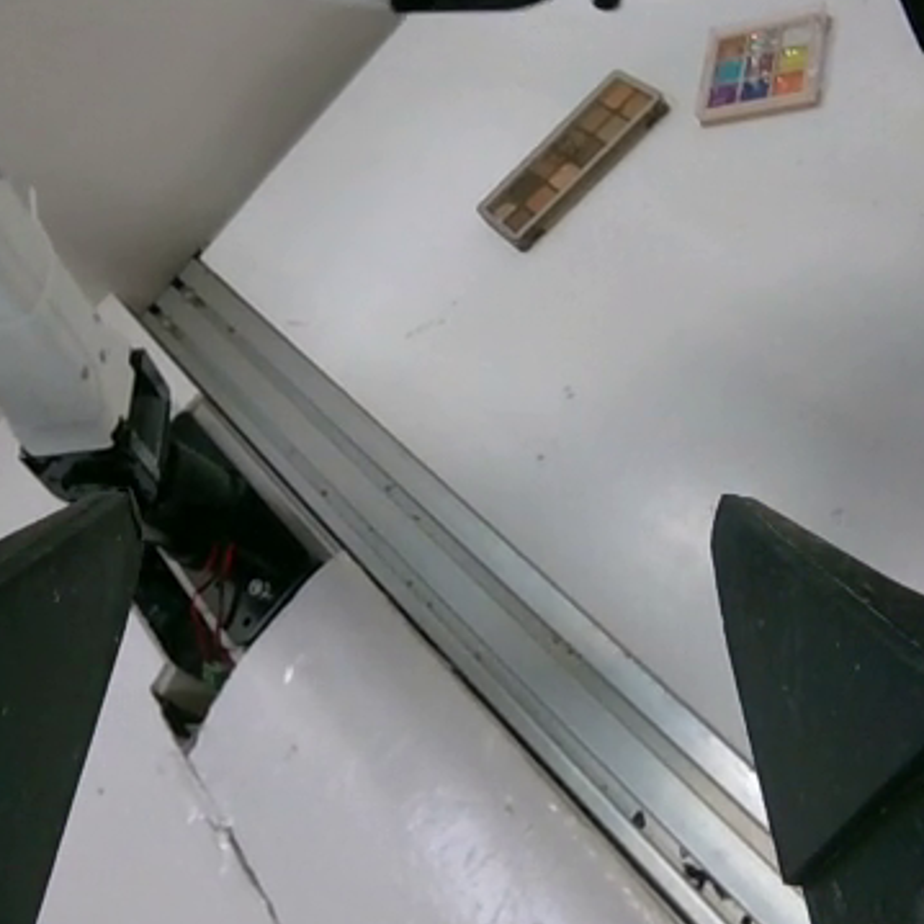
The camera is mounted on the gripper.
direct distance the metal rail at [464, 575]–the small square multicolour palette at [765, 65]	0.346 meters.
the small square multicolour palette breadth	0.070 meters.
depth of the metal rail	0.543 meters.
